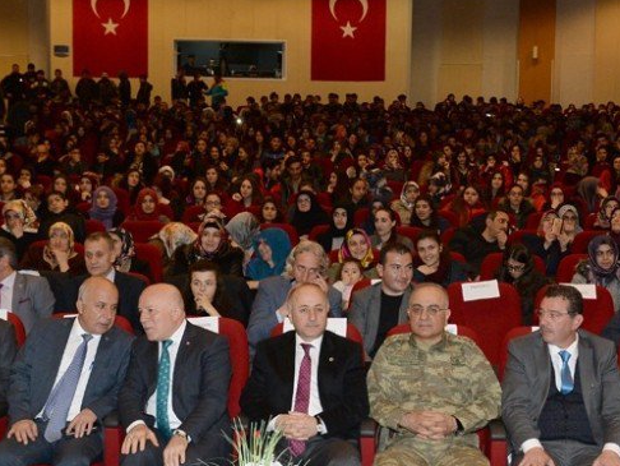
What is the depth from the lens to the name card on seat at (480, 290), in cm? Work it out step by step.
Edges: (461, 293), (499, 288)
Physical size across the view ≈ 21.1 cm
Apparent size = sqrt((499 - 461)^2 + (293 - 288)^2) = 38 px
Focal length ≈ 1050 px
Depth = focal length * physical size / apparent size = 1050 * 21.1 / 38 = 583.0 cm
